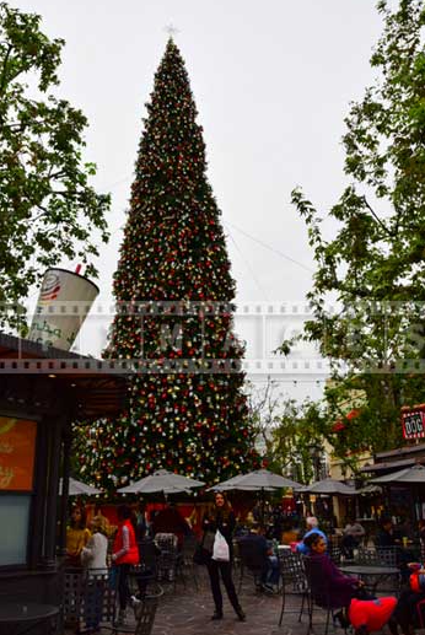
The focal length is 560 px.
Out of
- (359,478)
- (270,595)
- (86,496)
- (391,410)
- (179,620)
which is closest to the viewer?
(179,620)

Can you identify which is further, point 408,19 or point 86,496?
point 86,496

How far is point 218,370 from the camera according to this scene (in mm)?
21268

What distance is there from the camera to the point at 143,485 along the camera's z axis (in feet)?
49.2

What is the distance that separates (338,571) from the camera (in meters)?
7.32

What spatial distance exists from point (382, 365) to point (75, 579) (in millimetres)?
16816

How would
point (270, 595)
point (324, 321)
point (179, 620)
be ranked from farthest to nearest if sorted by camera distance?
point (324, 321)
point (270, 595)
point (179, 620)

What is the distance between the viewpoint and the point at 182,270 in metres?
22.3

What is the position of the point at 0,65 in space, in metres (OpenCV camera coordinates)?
(-5.33, -6.32, 14.28)

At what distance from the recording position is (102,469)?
20135 millimetres

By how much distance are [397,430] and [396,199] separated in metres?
15.7

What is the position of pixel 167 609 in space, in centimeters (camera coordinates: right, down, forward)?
(-82, 532, 1009)

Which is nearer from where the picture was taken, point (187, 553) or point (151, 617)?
point (151, 617)

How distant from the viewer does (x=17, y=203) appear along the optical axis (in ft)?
45.1

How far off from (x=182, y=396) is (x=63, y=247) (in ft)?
24.8

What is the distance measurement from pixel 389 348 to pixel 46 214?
11.8 metres

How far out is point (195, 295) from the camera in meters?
21.9

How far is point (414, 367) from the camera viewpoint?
1520 centimetres

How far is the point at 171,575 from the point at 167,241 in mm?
13235

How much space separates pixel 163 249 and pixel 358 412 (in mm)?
12527

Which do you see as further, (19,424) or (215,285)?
(215,285)

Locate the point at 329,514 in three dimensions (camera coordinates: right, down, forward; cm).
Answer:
(815, 1365, 3886)

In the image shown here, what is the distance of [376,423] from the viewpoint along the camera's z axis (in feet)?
84.4
